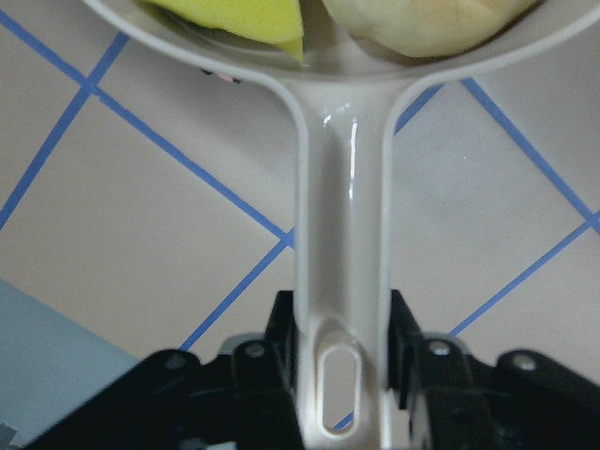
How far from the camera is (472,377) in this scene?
0.10m

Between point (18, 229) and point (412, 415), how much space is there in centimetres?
46.6

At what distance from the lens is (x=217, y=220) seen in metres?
0.44

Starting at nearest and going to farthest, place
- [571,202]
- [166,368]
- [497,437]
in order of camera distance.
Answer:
[497,437]
[166,368]
[571,202]

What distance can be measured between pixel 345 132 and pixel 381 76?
1.32 inches

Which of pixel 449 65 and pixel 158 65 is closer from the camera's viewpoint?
pixel 449 65

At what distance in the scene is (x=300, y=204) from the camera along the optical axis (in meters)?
0.14

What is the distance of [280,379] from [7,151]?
0.43m

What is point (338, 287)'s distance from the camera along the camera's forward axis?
14.5 centimetres

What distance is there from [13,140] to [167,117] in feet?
0.49

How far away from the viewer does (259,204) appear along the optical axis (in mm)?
436

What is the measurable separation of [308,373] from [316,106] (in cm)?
8.8

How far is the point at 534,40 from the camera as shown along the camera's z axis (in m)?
0.15

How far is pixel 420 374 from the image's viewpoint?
9.8cm

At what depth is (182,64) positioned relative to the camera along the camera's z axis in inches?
15.28

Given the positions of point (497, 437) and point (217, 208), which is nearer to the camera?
point (497, 437)

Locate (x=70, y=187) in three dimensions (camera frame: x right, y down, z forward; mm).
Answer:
(-229, -36, 426)

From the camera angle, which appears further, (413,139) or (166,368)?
(413,139)

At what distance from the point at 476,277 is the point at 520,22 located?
35.3 cm

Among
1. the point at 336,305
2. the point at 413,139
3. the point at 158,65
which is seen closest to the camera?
the point at 336,305

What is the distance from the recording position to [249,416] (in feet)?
0.27

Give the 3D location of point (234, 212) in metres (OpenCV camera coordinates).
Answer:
(-0.070, -0.012, 0.438)

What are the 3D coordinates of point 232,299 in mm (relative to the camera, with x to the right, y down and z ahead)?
(-78, 82, 472)
